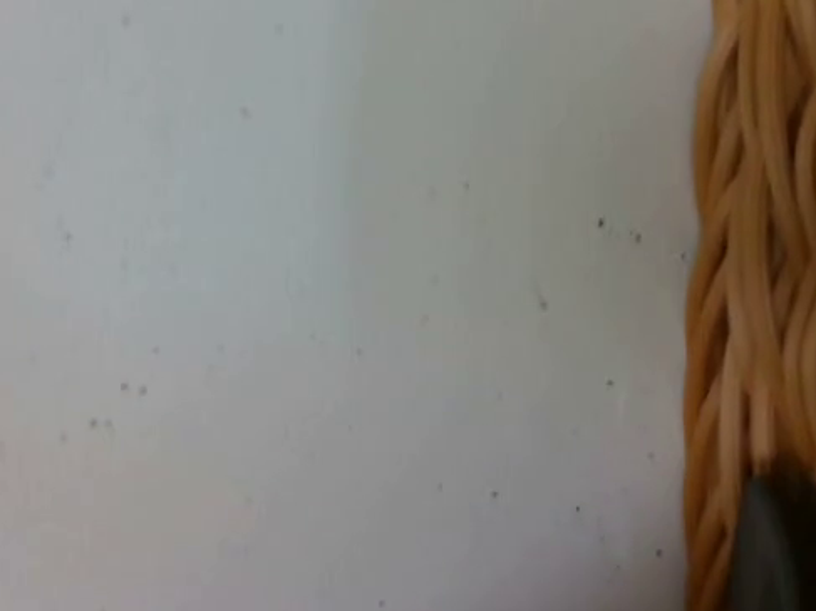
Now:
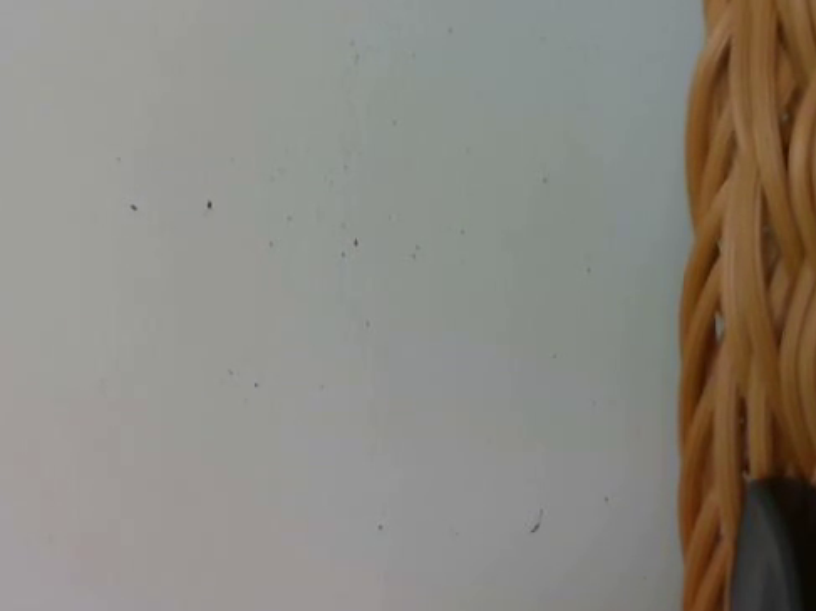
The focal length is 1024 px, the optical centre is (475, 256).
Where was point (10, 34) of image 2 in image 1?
out of view
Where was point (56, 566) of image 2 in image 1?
out of view
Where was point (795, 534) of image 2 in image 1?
on the gripper
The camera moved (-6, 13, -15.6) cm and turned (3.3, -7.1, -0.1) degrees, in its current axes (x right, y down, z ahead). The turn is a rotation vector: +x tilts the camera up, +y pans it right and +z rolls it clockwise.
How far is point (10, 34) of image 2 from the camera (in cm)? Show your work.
In image 1: out of view, so can't triangulate
Estimated depth ≈ 19.3 cm
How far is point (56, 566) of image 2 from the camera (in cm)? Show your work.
In image 1: out of view, so can't triangulate
Estimated depth ≈ 20.0 cm
